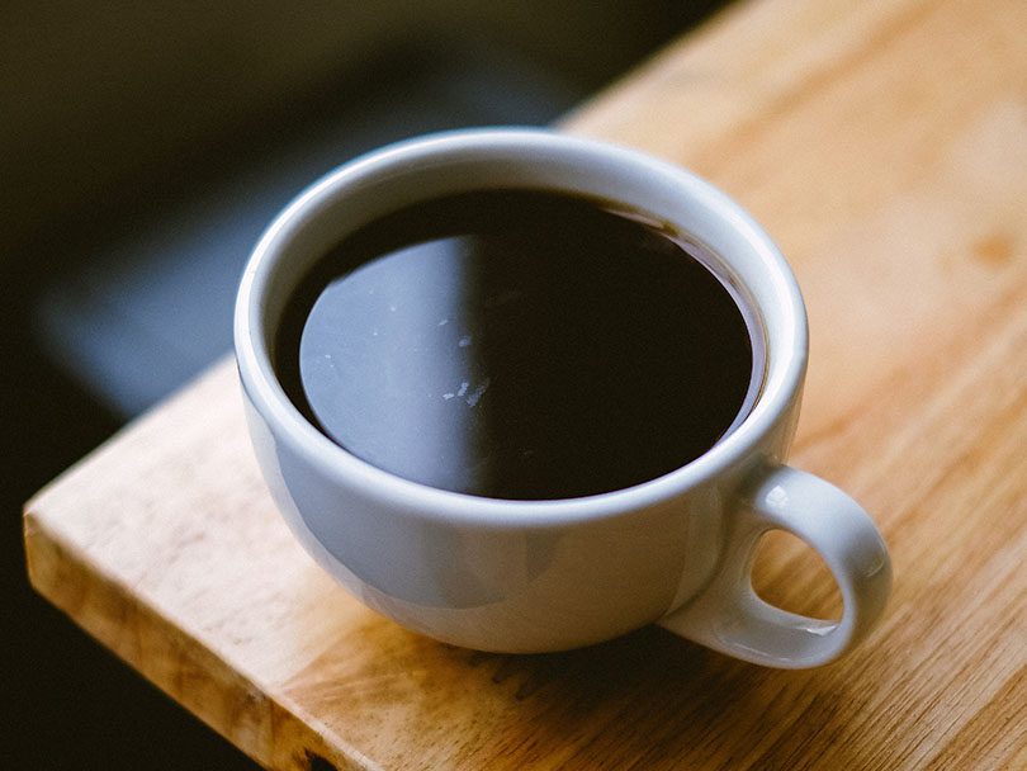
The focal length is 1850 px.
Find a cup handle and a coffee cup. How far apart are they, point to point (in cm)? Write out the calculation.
Cup handle: at (770, 623), depth ≈ 32.5 cm
Coffee cup: at (585, 534), depth ≈ 29.4 cm
Offset in the image plane ≈ 3.8 cm
Depth offset = 32.5 - 29.4 = 3.1 cm
Straight-line distance = √(offset in the image plane² + depth offset²) = √(3.8² + 3.1²) = 4.9 cm
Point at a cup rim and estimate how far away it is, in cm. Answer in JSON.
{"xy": [509, 509], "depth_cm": 29.3}
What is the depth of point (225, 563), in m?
0.363
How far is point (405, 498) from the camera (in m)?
0.294
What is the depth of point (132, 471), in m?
0.381
